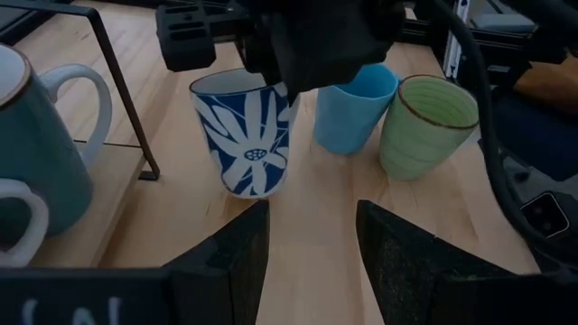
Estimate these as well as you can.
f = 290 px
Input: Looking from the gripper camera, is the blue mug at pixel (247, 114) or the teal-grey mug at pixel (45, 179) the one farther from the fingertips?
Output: The teal-grey mug
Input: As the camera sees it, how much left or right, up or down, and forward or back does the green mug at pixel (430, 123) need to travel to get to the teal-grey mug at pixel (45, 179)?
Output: Left by 29.8 cm, down by 5.0 cm and back by 8.7 cm
